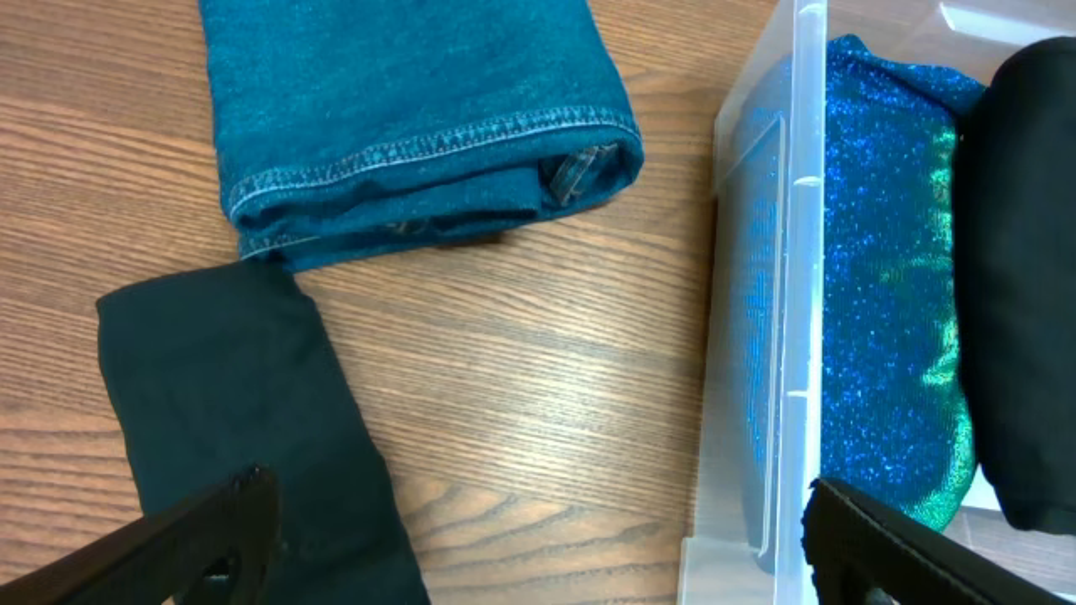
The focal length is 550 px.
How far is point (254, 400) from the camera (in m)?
0.253
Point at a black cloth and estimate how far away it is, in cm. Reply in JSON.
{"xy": [229, 394], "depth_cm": 25.2}
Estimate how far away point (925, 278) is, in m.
0.275
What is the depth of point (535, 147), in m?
0.262
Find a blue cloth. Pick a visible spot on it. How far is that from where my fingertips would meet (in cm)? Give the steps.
Where the fingertips would meet: pixel (535, 497), depth ≈ 9.5 cm
Blue cloth: pixel (424, 120), depth ≈ 26.1 cm
Forward = object depth - fingertip depth = 26.1 - 9.5 = 16.6 cm
Right of the fingertips ≈ -5.5 cm
Down from the fingertips ≈ -12.2 cm
Total distance = √(forward² + right² + down²) = √(16.6² + (-5.5)² + (-12.2)²) = 21.3 cm
